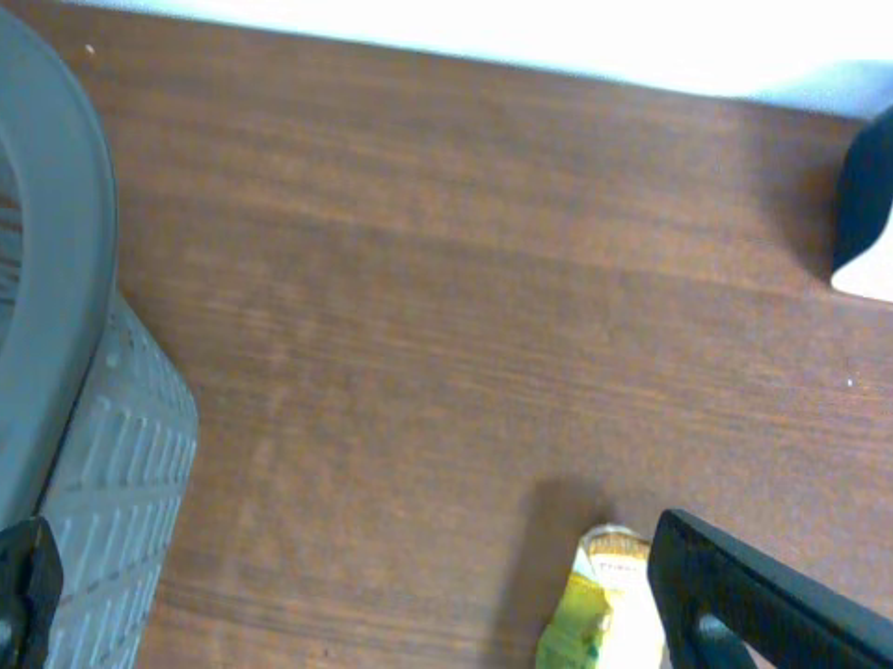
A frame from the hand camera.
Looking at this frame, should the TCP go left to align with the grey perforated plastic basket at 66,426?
Yes
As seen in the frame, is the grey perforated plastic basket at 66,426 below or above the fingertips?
Above
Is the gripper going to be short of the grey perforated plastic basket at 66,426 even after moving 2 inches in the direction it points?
No
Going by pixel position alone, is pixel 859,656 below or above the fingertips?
Below
